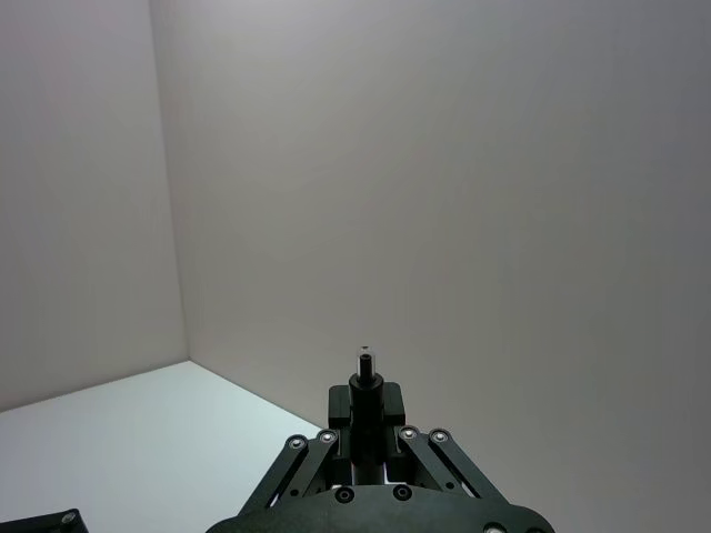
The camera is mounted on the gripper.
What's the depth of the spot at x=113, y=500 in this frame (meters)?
0.494

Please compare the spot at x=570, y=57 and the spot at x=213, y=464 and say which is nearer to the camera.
spot at x=570, y=57

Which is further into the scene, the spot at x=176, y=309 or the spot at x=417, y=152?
spot at x=176, y=309

